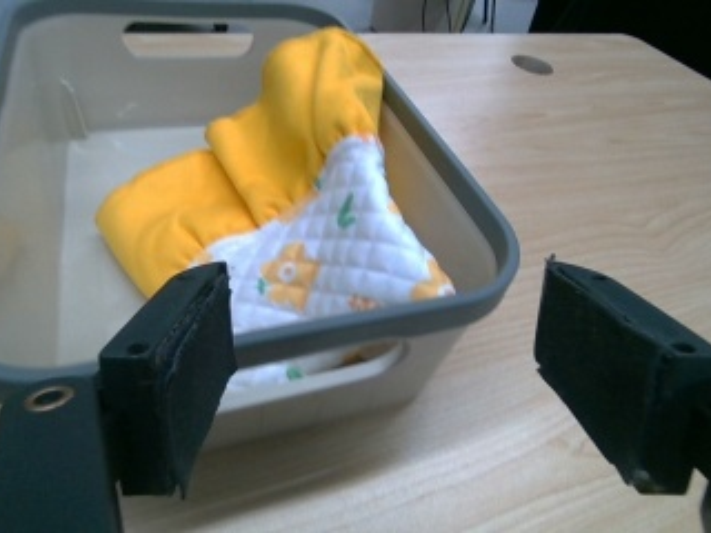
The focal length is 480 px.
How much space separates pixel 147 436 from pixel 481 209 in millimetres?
167

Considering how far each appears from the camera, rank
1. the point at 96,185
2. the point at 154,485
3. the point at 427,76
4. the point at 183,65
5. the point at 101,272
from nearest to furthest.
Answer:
the point at 154,485 < the point at 101,272 < the point at 96,185 < the point at 183,65 < the point at 427,76

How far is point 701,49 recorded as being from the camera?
0.94m

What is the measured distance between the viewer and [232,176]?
0.25 meters

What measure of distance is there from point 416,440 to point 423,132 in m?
0.15

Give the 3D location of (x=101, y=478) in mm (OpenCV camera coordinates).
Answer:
(-27, 23, 50)

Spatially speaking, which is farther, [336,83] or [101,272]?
[101,272]

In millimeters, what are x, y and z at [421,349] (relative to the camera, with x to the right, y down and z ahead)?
(25, 32, 184)

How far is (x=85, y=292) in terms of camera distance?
0.24m

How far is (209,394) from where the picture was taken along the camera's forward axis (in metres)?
0.09

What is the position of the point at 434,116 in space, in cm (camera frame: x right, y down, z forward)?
(7.1, -13.5, 43.6)

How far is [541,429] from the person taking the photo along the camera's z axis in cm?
23.6

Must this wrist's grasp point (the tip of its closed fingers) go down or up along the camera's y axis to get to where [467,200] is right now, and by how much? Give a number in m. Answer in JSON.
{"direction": "up", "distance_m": 0.036}

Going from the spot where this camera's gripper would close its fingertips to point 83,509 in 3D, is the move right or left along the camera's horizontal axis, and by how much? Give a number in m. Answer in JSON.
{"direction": "left", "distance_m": 0.032}

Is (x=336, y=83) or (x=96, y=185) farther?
(x=96, y=185)

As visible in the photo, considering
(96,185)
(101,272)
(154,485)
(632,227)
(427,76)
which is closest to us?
(154,485)

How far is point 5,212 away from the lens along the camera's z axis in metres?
0.19

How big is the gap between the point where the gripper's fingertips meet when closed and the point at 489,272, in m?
0.09

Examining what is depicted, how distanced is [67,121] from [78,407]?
0.31 metres

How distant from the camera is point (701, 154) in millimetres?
472

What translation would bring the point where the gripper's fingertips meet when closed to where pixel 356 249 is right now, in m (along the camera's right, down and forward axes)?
(-0.005, -0.014, 0.079)

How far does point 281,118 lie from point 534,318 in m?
0.18

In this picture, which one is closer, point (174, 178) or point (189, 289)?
point (189, 289)

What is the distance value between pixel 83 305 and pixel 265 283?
0.10 m

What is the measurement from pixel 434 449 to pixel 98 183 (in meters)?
0.25

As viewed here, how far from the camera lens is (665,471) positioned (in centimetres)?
7.4

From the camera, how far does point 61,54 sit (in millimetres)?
285
